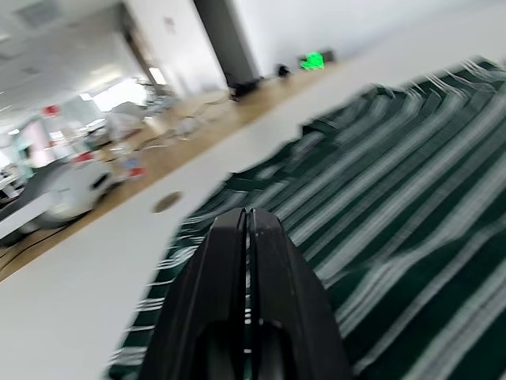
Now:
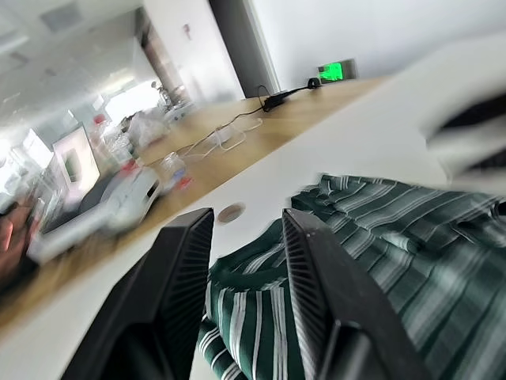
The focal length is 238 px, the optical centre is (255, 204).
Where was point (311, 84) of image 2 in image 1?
[281, 72]
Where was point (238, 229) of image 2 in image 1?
[166, 217]
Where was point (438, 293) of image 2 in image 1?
hidden
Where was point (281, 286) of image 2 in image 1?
hidden
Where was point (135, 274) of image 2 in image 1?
on the gripper
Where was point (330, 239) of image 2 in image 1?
on the gripper
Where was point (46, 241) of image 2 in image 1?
out of view
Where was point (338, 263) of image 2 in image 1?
on the gripper
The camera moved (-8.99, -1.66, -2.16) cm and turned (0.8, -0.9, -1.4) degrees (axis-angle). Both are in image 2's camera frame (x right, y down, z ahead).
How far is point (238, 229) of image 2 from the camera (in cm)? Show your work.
Match in image 1: (166, 217)
Lens distortion: small
With the camera's turn undone = (166, 217) rotated by (-0.8, 0.9, 1.4) degrees = (170, 218)
Shift in x = 170 − 238 = -68 px
Pixels from centre = 170 − 255 = -85 px
Depth = (focal length × move right − pixels from centre × move ahead) / shift = (238 × (-8.99) − (-85) × (-2.16)) / (-68) = (-2139.62 − 183.6) / (-68) = -2323.22 / (-68) = 34.2 cm
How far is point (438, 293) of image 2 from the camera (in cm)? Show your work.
Match in image 1: hidden, so can't triangulate
Depth by eye ≈ 16.8 cm
